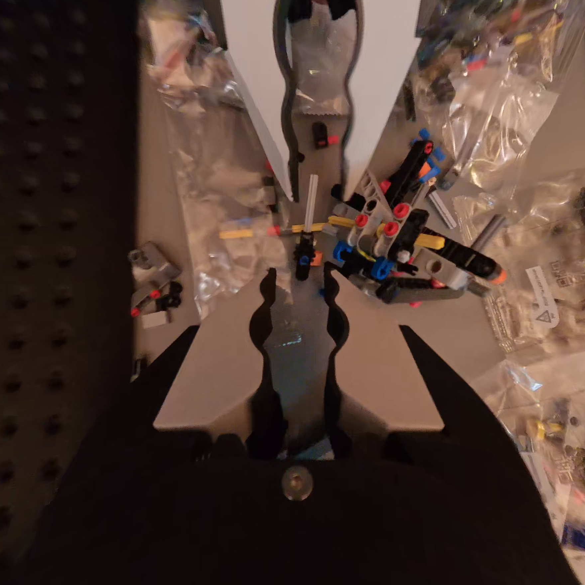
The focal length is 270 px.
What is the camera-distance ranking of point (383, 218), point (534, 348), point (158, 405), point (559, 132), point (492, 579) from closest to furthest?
1. point (492, 579)
2. point (158, 405)
3. point (383, 218)
4. point (534, 348)
5. point (559, 132)

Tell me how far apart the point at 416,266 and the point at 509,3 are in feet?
0.703

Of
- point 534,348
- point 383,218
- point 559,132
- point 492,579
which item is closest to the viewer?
point 492,579

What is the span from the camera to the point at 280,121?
116mm

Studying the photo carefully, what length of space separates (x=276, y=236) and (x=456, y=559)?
0.160 m

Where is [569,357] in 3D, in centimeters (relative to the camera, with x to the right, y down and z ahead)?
(16.7, 3.9, 15.5)

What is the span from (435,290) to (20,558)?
0.768 ft

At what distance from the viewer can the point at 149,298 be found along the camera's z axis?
0.168 meters

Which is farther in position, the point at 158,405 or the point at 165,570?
the point at 158,405

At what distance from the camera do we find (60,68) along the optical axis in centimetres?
17.1

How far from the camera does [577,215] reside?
16.8 centimetres

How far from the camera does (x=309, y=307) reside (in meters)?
0.169

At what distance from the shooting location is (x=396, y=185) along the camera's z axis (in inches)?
5.81

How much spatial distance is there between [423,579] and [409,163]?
16.1cm

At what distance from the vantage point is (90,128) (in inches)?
6.52

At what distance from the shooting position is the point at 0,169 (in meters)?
0.162

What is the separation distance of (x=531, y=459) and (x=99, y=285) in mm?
260

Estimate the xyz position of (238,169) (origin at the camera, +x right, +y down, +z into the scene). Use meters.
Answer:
(-0.035, -0.082, 0.181)

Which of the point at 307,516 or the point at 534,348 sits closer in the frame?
the point at 307,516

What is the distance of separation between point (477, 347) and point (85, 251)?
9.38 inches

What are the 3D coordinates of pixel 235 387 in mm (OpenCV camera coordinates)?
(-15, 25, 72)

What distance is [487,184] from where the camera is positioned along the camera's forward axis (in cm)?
17.3

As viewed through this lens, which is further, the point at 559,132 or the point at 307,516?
the point at 559,132
